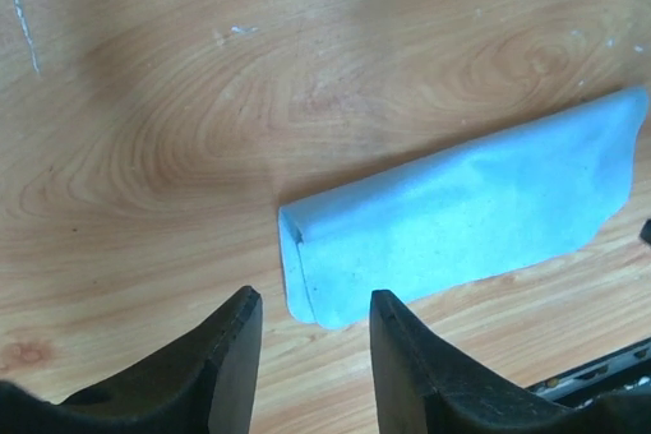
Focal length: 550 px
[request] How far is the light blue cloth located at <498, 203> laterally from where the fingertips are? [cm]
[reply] Right by 6.8 centimetres.
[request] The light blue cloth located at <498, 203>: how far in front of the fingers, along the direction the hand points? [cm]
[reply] 6.1 centimetres.
